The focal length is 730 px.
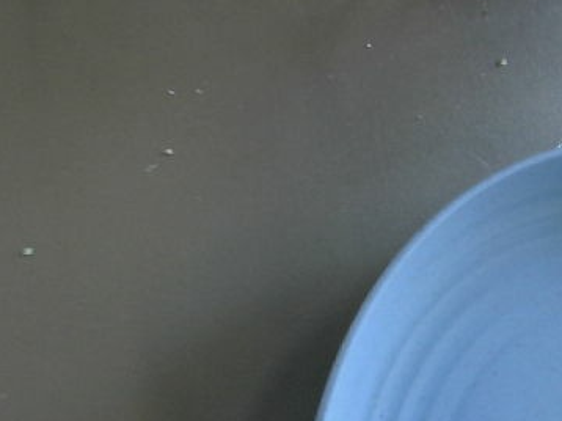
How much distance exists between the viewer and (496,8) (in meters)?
0.262

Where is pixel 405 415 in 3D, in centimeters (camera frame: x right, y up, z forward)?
(3.4, -5.5, 19.6)

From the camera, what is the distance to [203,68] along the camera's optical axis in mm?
228

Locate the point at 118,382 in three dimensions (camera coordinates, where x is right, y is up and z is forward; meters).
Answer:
(-0.044, -0.046, 0.195)

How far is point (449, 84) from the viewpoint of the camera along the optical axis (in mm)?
248

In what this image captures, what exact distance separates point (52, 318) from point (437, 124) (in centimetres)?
13.5

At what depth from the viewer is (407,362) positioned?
19.7 centimetres

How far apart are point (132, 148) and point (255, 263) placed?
49 millimetres

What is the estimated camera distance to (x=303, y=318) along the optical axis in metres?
0.213

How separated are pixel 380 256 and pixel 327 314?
0.084ft

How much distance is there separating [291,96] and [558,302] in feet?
0.341

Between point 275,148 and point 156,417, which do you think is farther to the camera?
point 275,148

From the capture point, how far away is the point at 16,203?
20.2cm

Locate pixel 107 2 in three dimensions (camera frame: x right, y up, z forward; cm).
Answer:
(-5.4, 6.4, 22.7)

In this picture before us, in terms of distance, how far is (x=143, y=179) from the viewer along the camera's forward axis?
21.3 cm

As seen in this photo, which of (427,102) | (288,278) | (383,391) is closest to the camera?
(383,391)

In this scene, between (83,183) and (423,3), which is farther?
(423,3)

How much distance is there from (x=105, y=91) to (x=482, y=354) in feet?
0.443

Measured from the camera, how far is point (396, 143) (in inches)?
9.34

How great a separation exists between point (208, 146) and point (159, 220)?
0.091ft

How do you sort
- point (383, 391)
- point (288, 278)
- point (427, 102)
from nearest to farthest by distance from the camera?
point (383, 391) → point (288, 278) → point (427, 102)

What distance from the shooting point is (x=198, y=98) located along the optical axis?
0.738ft

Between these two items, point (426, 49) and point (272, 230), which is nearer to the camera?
point (272, 230)
